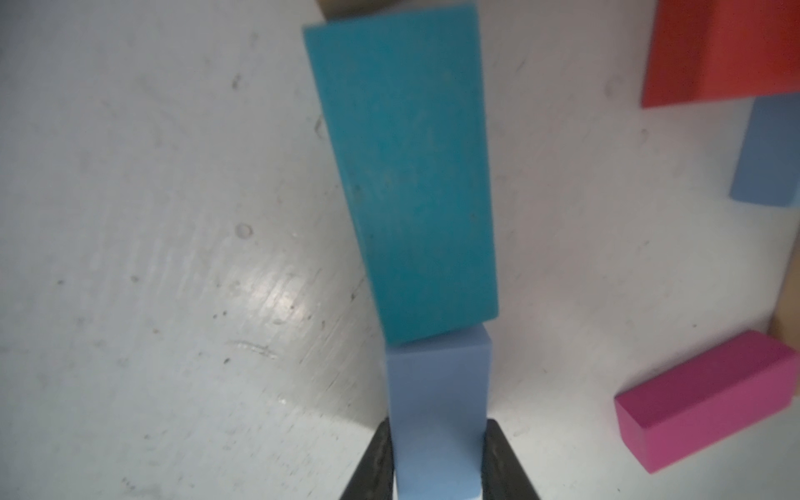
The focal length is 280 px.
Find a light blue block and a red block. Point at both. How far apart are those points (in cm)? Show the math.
Light blue block: at (437, 368), depth ≈ 7.3 cm
Red block: at (723, 46), depth ≈ 5.6 cm
Gap in the image plane ≈ 8.8 cm
Depth gap = 7.3 - 5.6 = 1.7 cm
Total distance = √(gap in the image plane² + depth gap²) = √(8.8² + 1.7²) = 9.0 cm
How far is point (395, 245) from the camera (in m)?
0.06
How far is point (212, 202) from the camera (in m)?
0.06
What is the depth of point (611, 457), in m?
0.12
